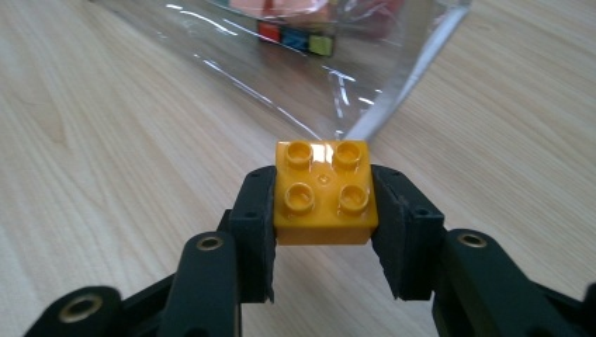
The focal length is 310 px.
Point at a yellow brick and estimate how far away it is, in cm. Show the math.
Location: (324, 201)
Opposite edges: (326, 142), (326, 243)
Span in the image = 243 - 142 = 101 px
Actual span ~ 2.9 cm
Distance = focal length * actual span / span in the image = 310 * 2.9 / 101 = 8.9 cm
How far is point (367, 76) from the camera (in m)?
0.211
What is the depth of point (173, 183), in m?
0.160
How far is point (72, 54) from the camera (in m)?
0.205
